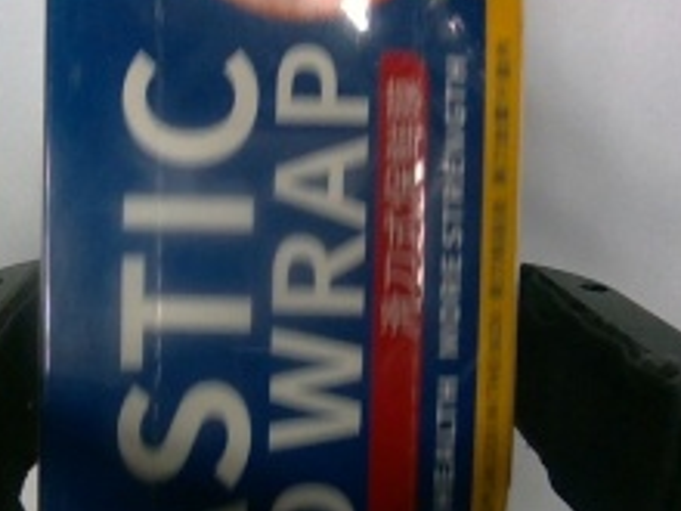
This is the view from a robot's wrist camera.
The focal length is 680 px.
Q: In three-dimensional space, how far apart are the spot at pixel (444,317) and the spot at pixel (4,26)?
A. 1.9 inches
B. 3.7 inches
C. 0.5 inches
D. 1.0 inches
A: B. 3.7 inches
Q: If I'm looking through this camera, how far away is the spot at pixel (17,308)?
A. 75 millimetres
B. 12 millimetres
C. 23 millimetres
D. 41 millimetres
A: A. 75 millimetres
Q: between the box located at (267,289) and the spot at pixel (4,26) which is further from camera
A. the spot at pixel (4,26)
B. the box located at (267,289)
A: A. the spot at pixel (4,26)
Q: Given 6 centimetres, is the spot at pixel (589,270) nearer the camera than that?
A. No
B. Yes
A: A. No
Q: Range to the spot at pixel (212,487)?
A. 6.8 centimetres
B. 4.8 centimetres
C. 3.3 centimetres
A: A. 6.8 centimetres
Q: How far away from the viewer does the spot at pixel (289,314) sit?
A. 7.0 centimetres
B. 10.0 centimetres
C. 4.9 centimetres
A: A. 7.0 centimetres
